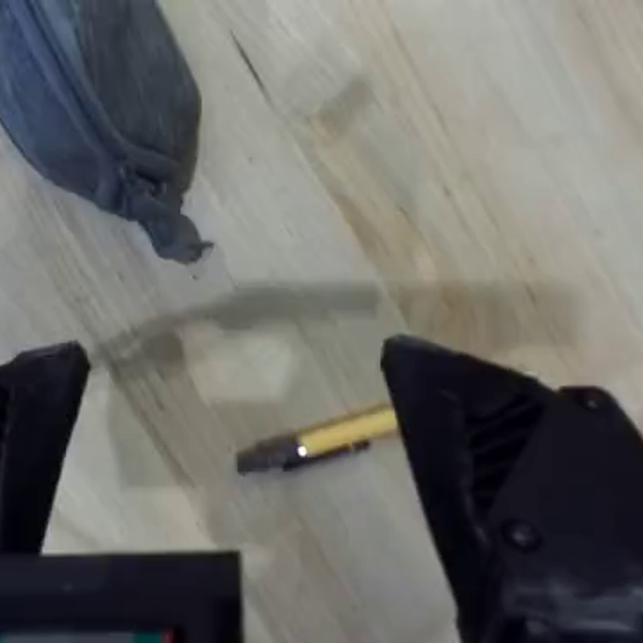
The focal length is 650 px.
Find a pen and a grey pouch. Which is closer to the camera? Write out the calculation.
Pen: pixel (336, 438), depth: about 30.9 cm
Grey pouch: pixel (74, 61), depth: about 23.3 cm
Depths: 23.3 < 30.9
Closer: grey pouch
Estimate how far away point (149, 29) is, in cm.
26.7
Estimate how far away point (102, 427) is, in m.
0.323
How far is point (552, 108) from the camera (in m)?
0.302
